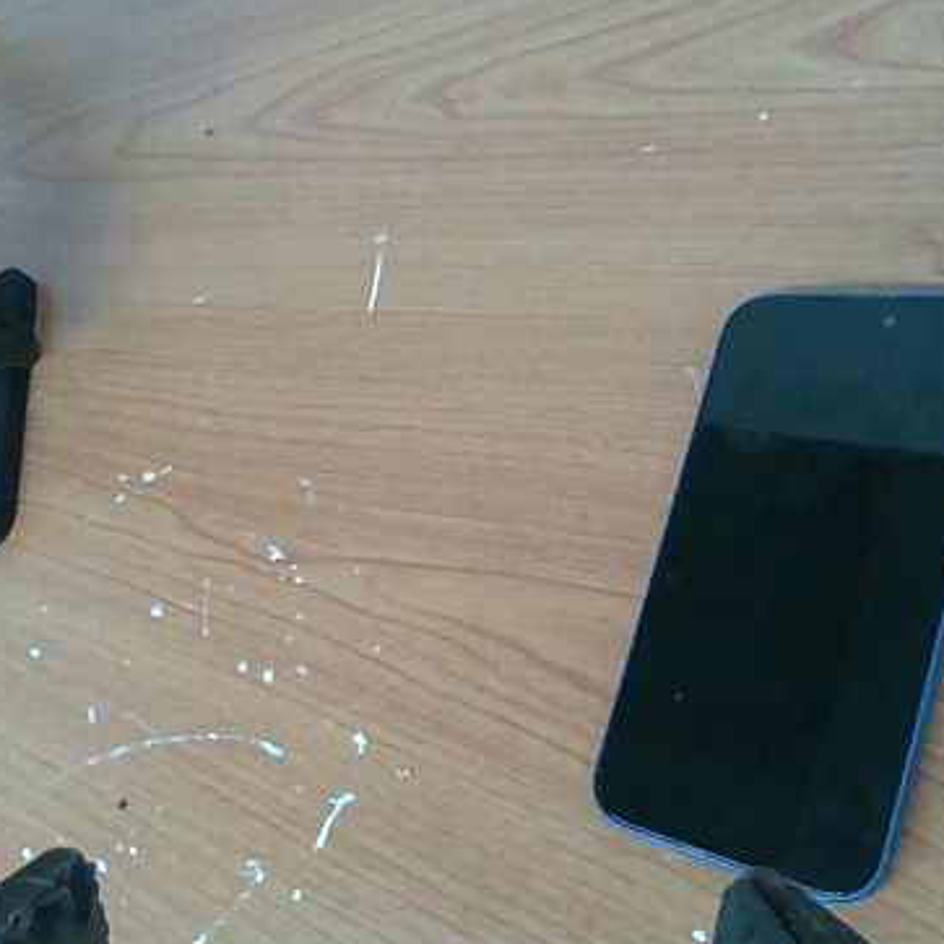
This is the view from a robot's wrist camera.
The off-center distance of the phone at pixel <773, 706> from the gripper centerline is 3 inches to the right.
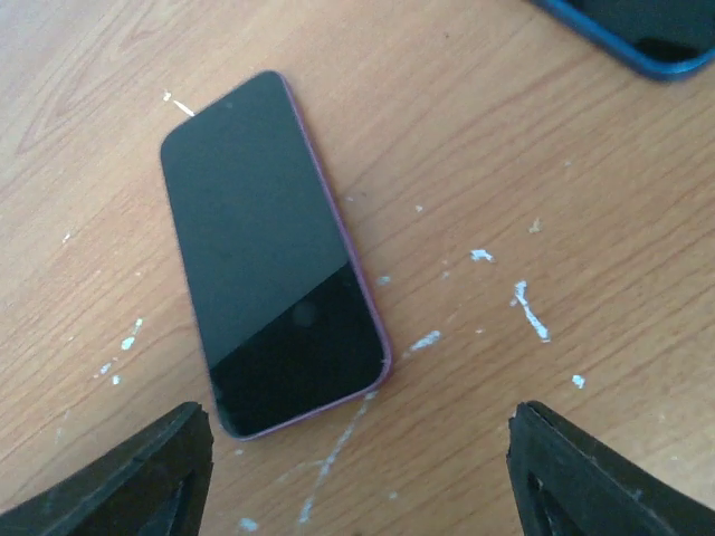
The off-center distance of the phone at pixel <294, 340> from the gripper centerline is 1 inch to the left.
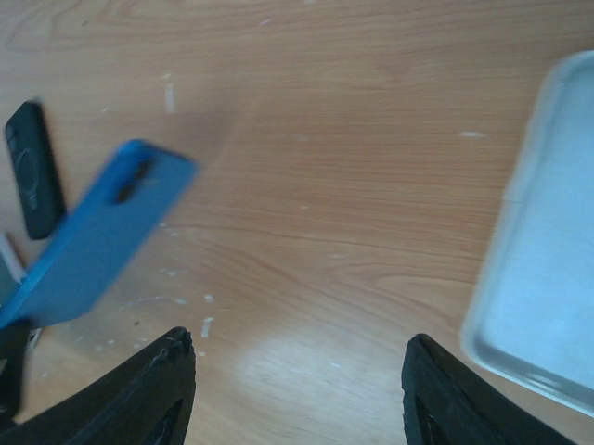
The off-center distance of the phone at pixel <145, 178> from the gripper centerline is 4 inches to the left.
